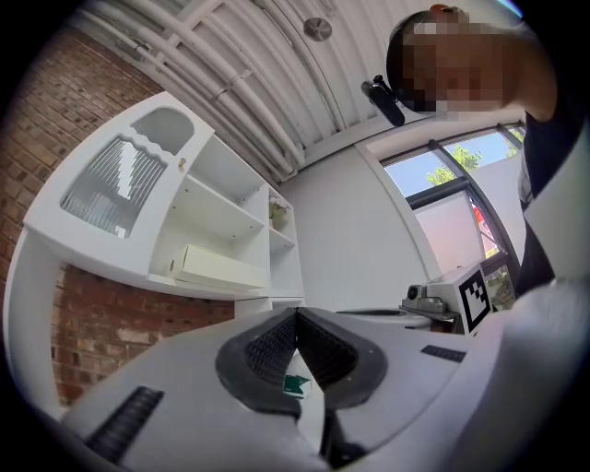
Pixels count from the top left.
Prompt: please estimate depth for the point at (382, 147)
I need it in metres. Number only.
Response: 1.34

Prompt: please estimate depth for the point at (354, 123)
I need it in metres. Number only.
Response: 1.36

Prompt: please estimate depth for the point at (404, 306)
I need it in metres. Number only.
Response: 0.16

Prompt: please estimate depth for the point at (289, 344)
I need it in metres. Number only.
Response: 0.08

